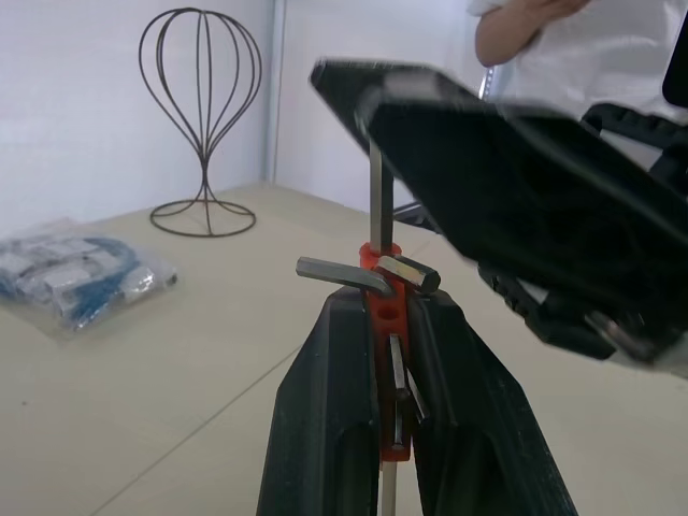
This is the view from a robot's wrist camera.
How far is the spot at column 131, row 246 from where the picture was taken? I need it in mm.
498 millimeters
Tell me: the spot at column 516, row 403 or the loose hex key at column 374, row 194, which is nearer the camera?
the spot at column 516, row 403
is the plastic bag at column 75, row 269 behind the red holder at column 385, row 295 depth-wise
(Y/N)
Y
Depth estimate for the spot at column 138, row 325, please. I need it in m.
0.399 meters
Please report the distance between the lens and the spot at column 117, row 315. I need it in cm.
40.9 centimeters
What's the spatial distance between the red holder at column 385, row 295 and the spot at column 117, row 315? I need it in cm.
40.1 centimeters
